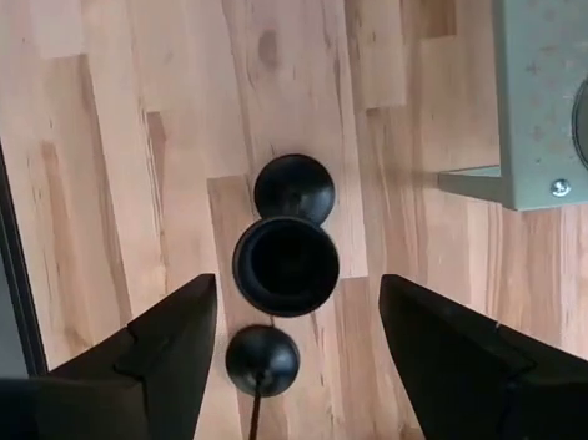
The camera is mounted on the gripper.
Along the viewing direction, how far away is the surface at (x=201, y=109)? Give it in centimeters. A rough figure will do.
35 cm.
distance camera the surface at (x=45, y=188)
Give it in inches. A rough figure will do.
14 in.
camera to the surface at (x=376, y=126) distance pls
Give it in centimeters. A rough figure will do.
35 cm.
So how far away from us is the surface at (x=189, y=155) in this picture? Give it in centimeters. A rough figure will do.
35 cm.
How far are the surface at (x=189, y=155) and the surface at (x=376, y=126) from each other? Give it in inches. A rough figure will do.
6 in.
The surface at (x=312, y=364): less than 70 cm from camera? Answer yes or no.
Yes.
